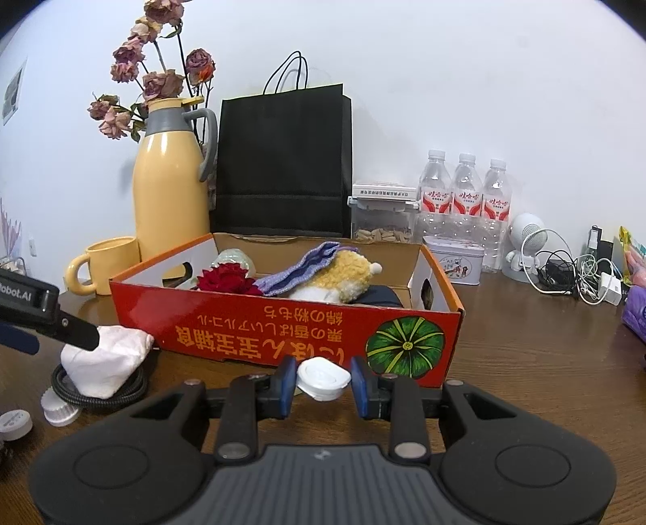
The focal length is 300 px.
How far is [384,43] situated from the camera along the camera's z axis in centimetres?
45.1

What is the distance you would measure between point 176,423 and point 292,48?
27.92 inches

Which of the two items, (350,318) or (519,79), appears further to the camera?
(519,79)

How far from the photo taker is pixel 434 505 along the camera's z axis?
4.0 cm

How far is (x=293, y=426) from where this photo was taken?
190 millimetres

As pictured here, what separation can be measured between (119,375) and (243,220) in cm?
41.8

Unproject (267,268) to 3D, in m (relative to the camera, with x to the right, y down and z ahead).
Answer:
(-0.086, -0.035, 0.458)

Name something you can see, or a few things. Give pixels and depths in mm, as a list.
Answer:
- black paper bag (283,162): 495 mm
- plush toy (343,279): 294 mm
- small white case (323,380): 133 mm
- purple cloth (307,267): 288 mm
- white crumpled bag (105,364): 184 mm
- red cardboard box (250,323): 228 mm

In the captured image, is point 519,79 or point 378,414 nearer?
point 378,414

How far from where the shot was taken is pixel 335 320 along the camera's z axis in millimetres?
214

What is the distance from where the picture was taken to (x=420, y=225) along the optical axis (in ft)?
1.742

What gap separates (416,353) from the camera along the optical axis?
214 millimetres

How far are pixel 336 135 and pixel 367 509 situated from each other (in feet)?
1.646

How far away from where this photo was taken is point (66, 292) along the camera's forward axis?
39.5 cm

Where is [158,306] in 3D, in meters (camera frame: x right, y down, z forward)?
(-0.148, 0.013, 0.241)

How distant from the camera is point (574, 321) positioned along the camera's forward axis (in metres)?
0.331

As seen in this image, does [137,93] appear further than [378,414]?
Yes

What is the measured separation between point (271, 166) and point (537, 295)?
525 millimetres
